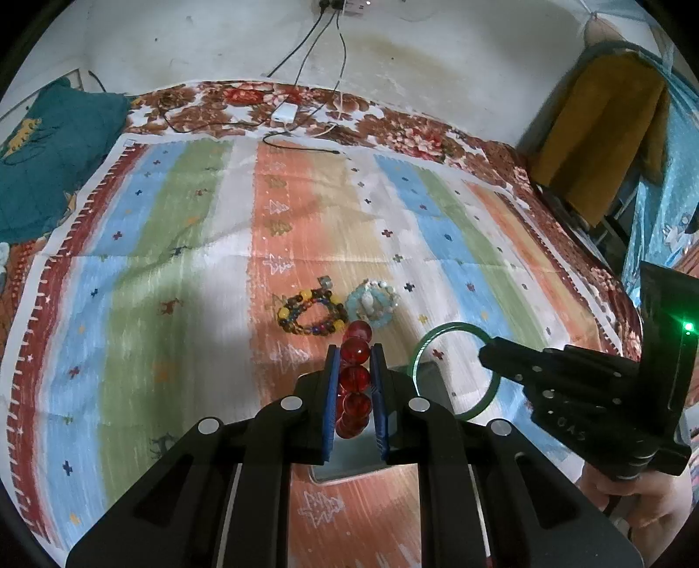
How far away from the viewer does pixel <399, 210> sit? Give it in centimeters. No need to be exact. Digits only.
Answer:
53
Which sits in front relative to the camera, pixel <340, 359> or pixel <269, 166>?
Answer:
pixel <340, 359>
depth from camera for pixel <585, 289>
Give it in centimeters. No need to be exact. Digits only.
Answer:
65
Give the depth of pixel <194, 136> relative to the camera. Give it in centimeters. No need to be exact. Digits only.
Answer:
51
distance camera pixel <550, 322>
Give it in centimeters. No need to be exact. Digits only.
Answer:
48
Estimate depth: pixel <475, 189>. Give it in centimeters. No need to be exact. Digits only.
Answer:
80
